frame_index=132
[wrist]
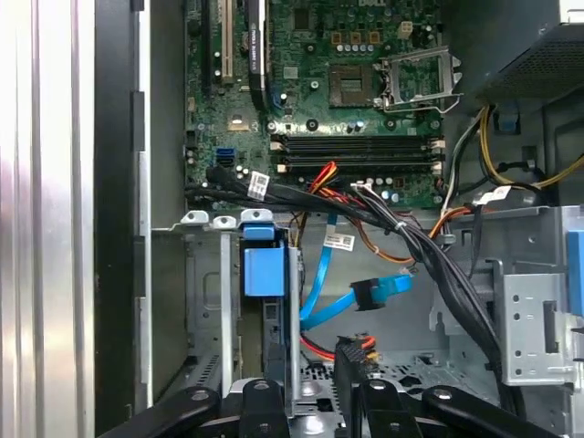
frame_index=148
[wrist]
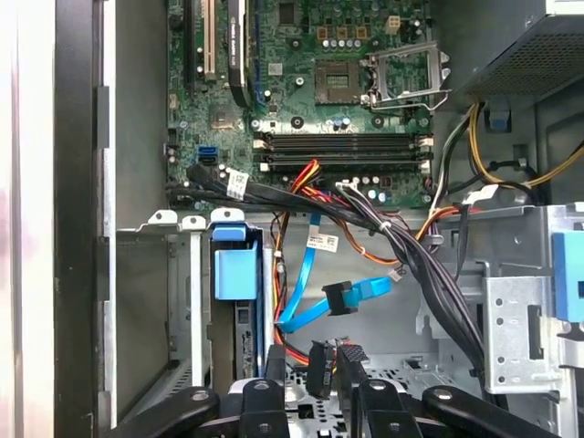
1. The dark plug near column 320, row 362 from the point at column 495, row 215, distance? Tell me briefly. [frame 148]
approx 15.0 centimetres
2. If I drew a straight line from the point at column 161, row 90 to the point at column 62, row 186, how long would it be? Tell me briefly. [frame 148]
Best guess: 17.9 centimetres.
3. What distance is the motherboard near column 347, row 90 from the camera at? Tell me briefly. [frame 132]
Approximately 34.7 centimetres.
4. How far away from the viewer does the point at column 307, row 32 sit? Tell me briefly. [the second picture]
34.0 centimetres from the camera.
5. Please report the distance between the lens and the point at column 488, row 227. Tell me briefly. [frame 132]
Maybe 26.9 centimetres.
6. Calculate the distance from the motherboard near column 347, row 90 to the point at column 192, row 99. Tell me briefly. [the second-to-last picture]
Roughly 14.7 centimetres in a straight line.
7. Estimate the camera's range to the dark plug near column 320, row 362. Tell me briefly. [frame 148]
Approximately 16.3 centimetres.
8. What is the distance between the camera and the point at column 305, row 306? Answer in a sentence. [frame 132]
The camera is 28.3 centimetres from the point at column 305, row 306.
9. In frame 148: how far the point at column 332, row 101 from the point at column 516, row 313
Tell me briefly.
About 23.2 centimetres apart.
